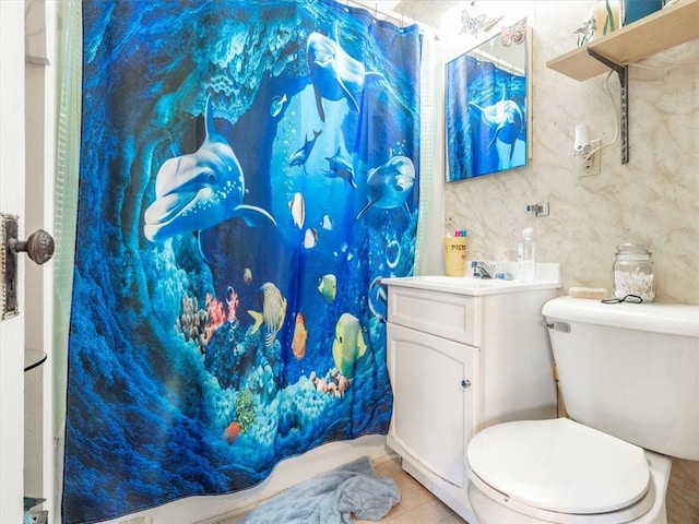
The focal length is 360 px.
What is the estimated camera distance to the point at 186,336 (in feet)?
3.71

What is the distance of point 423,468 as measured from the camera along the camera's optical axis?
4.27 feet

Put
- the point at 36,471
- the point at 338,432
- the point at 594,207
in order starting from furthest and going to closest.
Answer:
1. the point at 338,432
2. the point at 594,207
3. the point at 36,471

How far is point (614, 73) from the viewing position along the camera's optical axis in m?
1.14

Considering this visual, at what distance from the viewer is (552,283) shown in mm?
1286

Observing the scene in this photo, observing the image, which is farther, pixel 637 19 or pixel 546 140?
pixel 546 140

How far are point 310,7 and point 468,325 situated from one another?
4.15 ft

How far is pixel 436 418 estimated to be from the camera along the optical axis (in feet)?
4.15

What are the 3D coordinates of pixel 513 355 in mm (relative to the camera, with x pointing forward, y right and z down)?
(1179, 540, 307)

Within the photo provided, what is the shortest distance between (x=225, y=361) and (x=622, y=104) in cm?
150

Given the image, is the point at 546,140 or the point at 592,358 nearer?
the point at 592,358

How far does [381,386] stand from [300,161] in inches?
38.1

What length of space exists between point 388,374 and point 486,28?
153 cm

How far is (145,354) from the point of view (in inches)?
42.4

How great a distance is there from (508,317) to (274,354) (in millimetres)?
799

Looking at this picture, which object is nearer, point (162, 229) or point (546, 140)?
point (162, 229)

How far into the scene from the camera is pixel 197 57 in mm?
1125

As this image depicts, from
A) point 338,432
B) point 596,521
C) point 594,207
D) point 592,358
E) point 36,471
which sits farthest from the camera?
point 338,432

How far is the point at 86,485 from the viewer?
999mm

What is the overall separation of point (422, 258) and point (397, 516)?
1.00 meters

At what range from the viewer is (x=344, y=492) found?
51.9 inches

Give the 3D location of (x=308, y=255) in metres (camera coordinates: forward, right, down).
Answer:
(1.34, -0.15, -0.02)

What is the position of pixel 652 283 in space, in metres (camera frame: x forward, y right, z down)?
(1.04, 0.88, 0.06)
